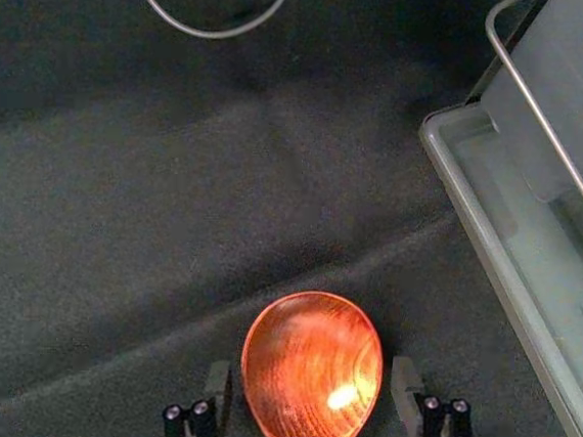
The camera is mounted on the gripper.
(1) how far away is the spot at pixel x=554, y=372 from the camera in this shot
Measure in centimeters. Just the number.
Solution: 18.5
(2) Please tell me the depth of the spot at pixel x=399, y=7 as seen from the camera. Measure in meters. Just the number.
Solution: 0.269
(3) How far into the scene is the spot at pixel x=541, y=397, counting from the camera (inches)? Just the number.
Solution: 7.6
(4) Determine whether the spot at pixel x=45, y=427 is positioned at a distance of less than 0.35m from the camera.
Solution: yep
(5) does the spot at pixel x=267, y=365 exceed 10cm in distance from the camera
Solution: yep
